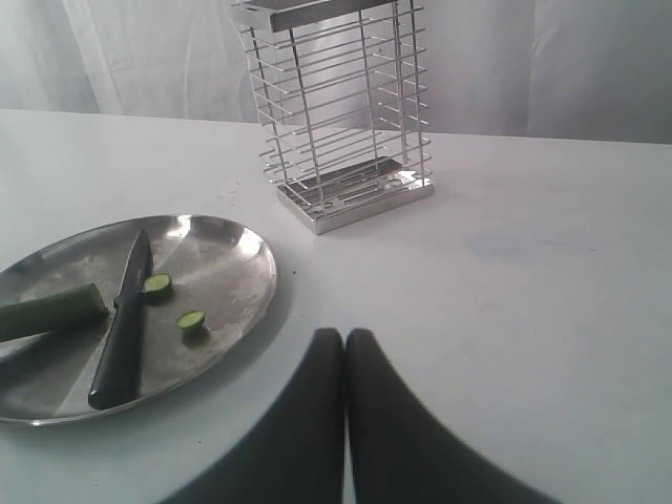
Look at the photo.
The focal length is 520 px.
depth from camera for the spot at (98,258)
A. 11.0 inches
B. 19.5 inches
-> B. 19.5 inches
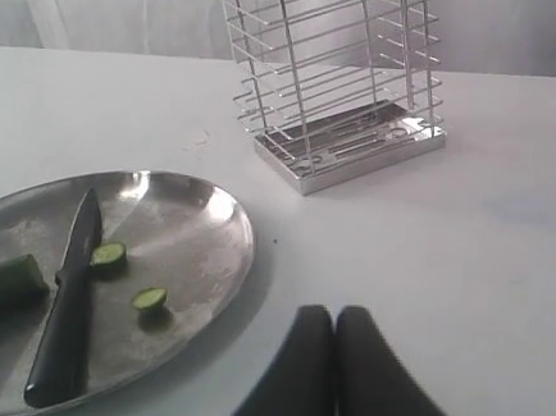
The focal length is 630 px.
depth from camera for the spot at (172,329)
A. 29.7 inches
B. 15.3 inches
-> B. 15.3 inches
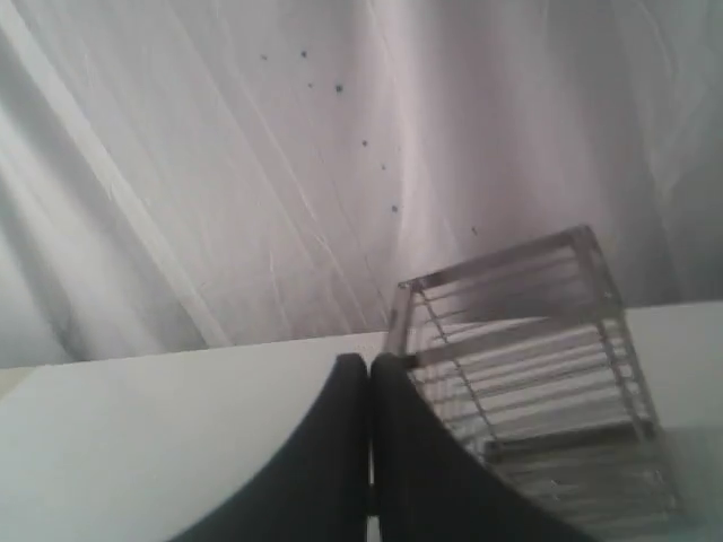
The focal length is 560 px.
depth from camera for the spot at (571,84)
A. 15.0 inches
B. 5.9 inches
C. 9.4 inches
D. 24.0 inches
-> D. 24.0 inches
